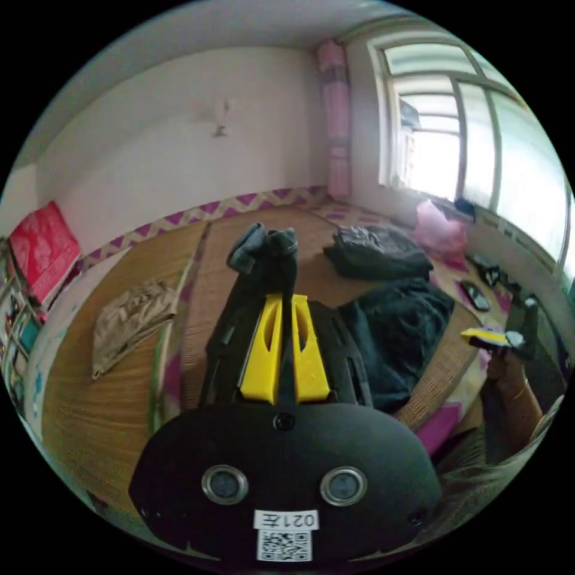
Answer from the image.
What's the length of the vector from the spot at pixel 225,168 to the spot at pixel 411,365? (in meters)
2.312 meters
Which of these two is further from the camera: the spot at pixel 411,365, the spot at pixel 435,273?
The spot at pixel 435,273
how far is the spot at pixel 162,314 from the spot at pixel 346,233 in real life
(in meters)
0.862 meters
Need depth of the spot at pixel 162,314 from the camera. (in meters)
0.542 meters
